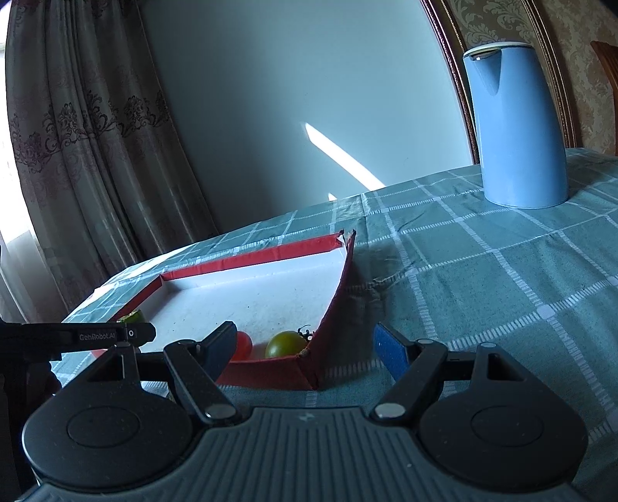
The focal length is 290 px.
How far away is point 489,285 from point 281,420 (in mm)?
221

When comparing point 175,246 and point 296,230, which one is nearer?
point 296,230

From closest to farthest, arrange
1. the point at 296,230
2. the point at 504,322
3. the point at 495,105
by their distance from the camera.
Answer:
the point at 504,322
the point at 495,105
the point at 296,230

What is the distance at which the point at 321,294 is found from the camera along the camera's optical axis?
0.286m

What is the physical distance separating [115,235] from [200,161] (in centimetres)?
56.8

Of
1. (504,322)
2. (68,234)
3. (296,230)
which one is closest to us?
(504,322)

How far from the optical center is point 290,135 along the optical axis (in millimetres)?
1077

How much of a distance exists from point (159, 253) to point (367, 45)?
112.8 cm

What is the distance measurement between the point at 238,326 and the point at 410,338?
173mm

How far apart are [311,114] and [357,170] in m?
0.279

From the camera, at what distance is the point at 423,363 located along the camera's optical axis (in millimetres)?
77

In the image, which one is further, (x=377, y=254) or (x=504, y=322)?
(x=377, y=254)

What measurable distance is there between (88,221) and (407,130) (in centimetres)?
119.2

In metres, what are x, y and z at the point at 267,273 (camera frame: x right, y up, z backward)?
(-0.050, -0.019, -0.368)

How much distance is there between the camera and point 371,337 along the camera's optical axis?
210mm

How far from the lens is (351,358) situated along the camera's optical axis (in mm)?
197

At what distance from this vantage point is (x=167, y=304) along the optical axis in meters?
0.394

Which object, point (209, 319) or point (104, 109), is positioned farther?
point (104, 109)

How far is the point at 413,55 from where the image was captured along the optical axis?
747mm

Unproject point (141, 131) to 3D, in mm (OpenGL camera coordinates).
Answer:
(-749, 573, -1069)

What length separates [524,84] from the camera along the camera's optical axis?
23.1cm

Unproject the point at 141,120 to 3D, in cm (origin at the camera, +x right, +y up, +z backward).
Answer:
(-75.0, 62.7, -105.2)

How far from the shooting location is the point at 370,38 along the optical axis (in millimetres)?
774
